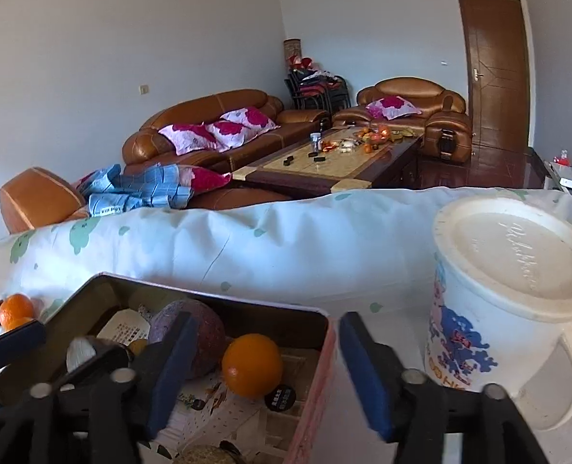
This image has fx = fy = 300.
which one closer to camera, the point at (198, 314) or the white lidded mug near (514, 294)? white lidded mug near (514, 294)
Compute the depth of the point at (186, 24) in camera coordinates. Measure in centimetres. 254.5
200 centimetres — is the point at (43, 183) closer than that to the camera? Yep.
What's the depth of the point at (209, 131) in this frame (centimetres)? 241.3
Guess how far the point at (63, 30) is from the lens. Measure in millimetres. 1539
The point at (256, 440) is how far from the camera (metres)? 0.134
